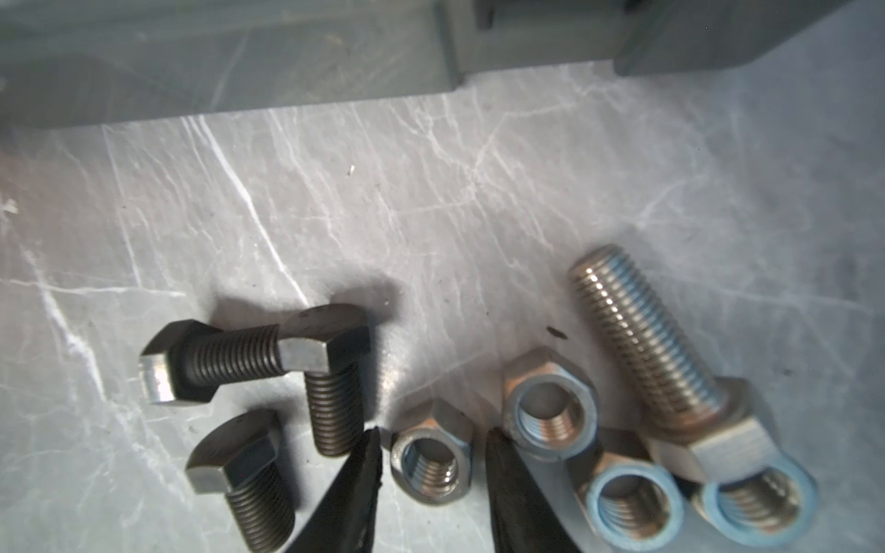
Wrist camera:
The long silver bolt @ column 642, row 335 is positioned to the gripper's right.
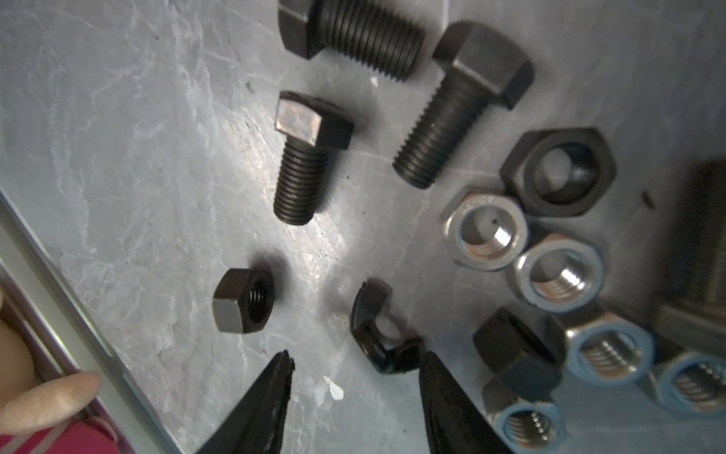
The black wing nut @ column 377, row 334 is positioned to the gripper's right.
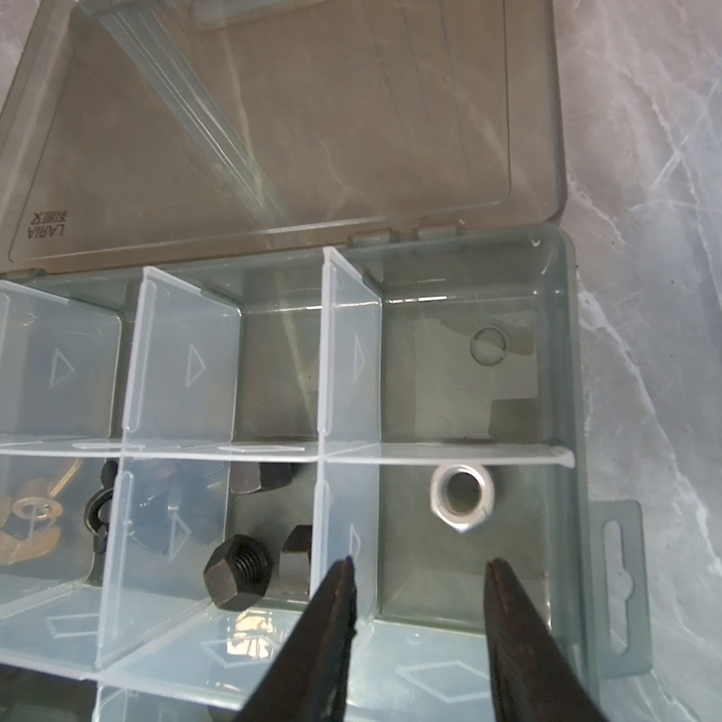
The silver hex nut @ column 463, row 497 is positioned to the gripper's right.
